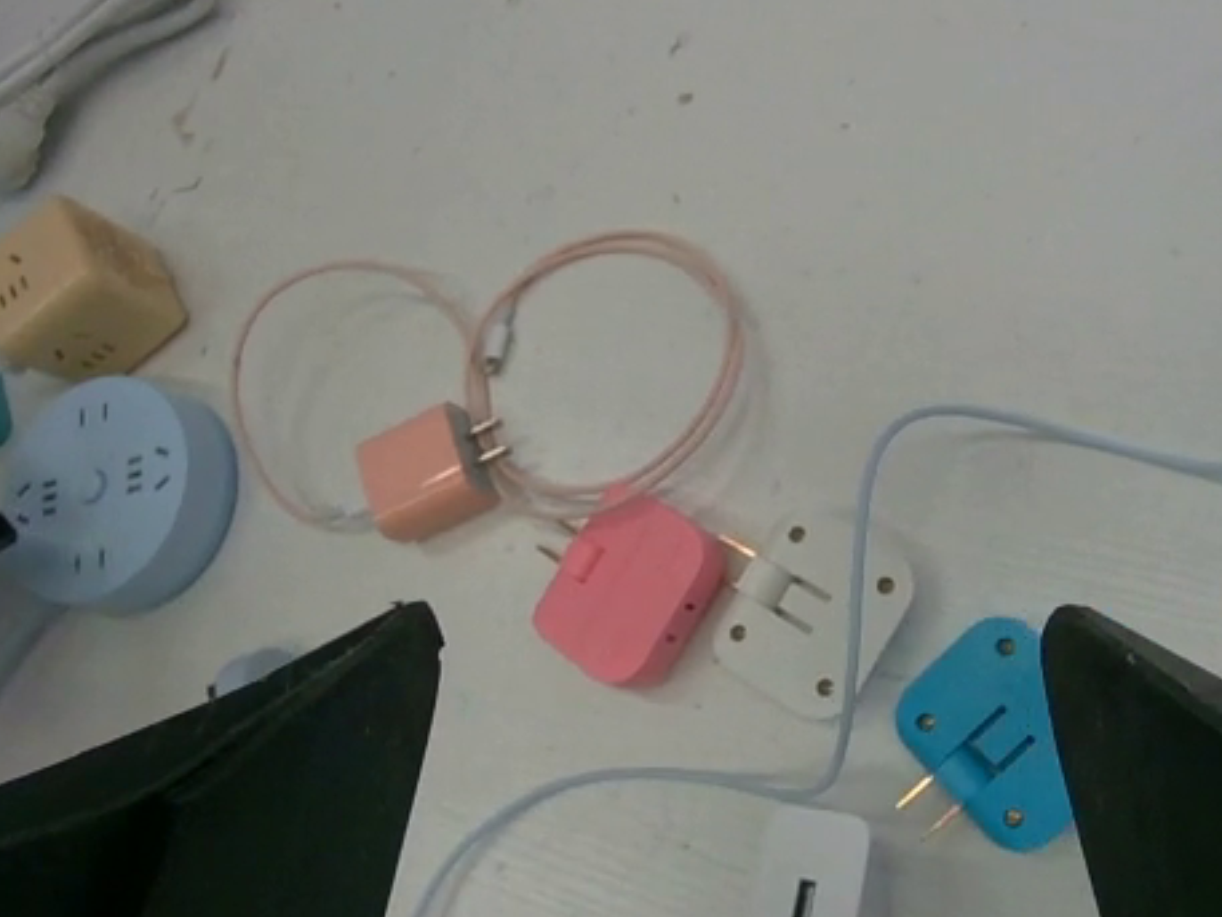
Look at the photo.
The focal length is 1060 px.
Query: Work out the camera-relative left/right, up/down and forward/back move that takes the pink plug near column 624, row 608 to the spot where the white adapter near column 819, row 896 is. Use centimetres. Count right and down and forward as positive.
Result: [6.4, 7.4, -7.8]
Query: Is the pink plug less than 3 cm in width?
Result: no
